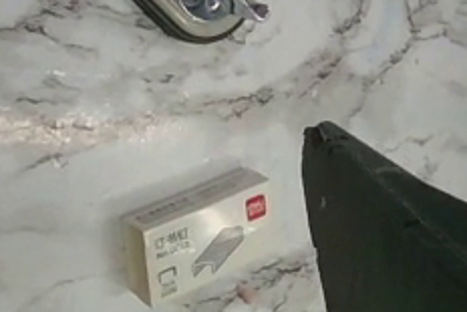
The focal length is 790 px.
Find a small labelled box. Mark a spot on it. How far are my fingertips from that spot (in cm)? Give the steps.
Where the fingertips would meet: at (102, 139), depth ~ 14.9 cm
Small labelled box: at (214, 230), depth ~ 27.4 cm
Ahead = object depth - fingertip depth = 27.4 - 14.9 = 12.5 cm
Right of the fingertips ~ 3.3 cm
Down from the fingertips ~ 4.7 cm
Distance = sqrt(ahead**2 + right**2 + down**2) = sqrt(12.5**2 + 3.3**2 + 4.7**2) = 13.8 cm
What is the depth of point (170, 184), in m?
0.280
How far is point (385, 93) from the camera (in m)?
0.330
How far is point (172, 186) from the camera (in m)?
0.281
